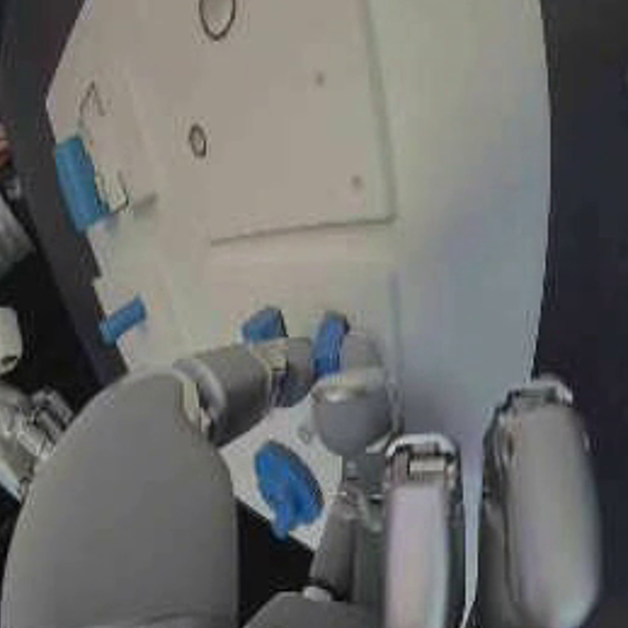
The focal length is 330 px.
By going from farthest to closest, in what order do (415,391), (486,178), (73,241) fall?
1. (73,241)
2. (415,391)
3. (486,178)

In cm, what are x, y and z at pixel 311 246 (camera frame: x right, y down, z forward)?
(-0.1, -2.3, 14.5)

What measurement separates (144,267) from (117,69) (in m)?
0.118

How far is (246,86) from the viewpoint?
0.427 feet

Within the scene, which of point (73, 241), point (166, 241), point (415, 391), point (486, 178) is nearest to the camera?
point (486, 178)

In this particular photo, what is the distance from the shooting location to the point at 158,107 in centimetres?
16.5

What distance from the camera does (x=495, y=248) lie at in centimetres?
10.6

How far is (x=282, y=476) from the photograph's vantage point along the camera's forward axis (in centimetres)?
21.9

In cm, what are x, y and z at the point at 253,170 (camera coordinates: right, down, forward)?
(-2.6, -5.1, 14.3)

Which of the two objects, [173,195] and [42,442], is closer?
[173,195]

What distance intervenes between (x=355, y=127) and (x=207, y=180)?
82 millimetres

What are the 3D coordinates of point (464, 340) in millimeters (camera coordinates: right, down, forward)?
(58, 6, 122)

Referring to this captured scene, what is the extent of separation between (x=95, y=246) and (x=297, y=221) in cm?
25.3

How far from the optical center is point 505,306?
0.109m

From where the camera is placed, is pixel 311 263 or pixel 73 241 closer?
pixel 311 263

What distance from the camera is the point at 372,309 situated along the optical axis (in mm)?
138

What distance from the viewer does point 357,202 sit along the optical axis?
0.123 m

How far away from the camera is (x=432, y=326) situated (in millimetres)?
127

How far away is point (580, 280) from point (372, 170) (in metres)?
0.077

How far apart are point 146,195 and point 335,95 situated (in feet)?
0.444

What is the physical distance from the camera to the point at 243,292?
0.589ft

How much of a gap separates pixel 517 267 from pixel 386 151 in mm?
54

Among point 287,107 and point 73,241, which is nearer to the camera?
point 287,107
